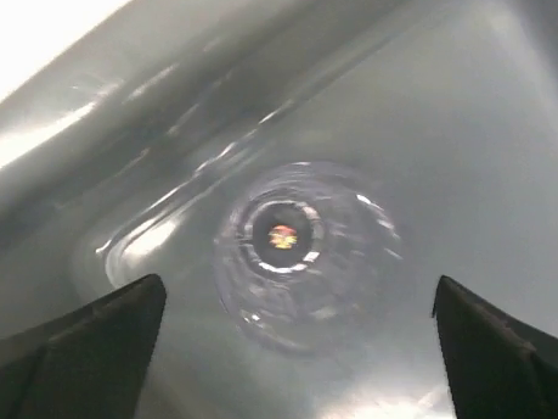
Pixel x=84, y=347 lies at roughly 99 millimeters from the camera.
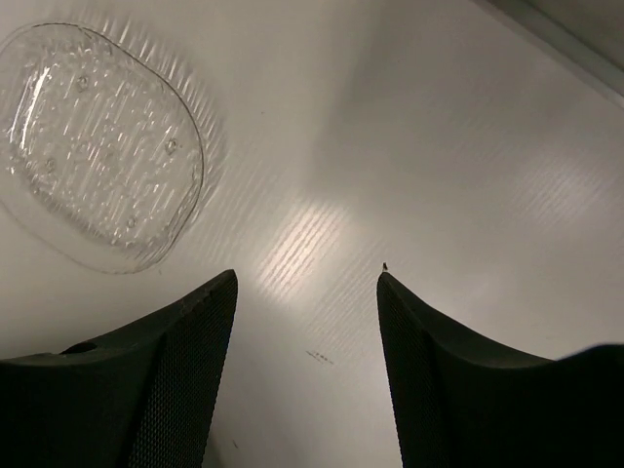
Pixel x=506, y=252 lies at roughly 231 millimeters from the camera.
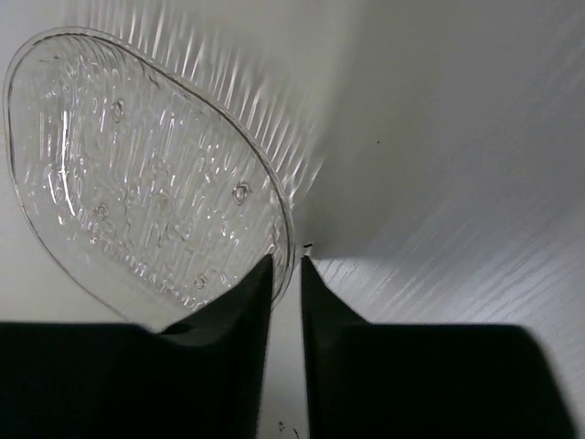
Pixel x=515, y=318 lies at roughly 130 millimeters from the camera.
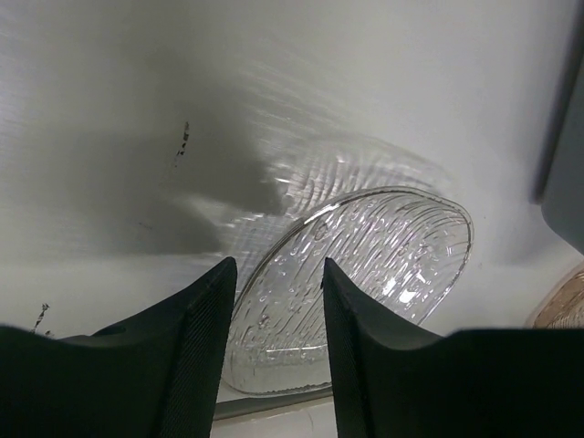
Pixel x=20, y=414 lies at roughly 35 millimeters from the camera.
